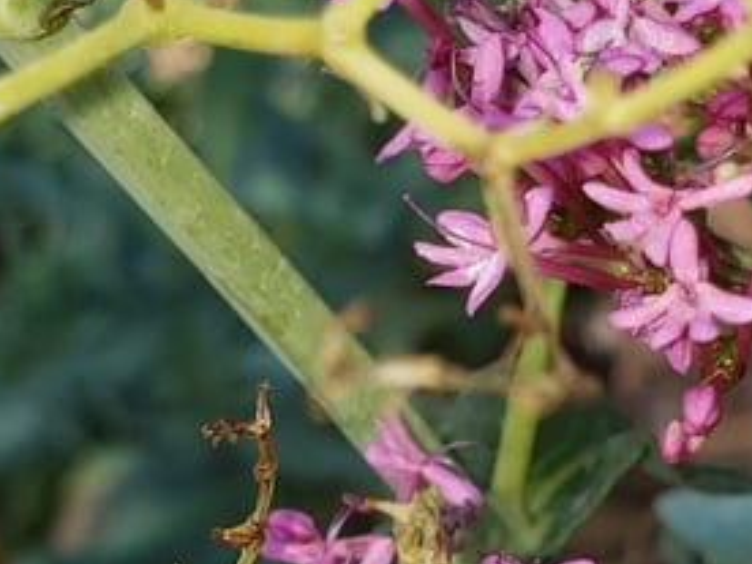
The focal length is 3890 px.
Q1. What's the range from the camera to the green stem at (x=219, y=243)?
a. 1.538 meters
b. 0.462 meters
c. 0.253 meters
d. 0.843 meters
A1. c

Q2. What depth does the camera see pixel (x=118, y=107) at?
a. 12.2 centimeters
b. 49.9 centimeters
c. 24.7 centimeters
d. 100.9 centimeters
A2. c

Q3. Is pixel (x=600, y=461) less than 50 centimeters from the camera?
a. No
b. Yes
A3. b

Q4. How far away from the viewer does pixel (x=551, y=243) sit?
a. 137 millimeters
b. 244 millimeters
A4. b

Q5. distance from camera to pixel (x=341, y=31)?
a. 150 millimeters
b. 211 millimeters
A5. b

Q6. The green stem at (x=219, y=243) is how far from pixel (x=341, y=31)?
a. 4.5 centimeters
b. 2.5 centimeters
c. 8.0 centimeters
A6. a

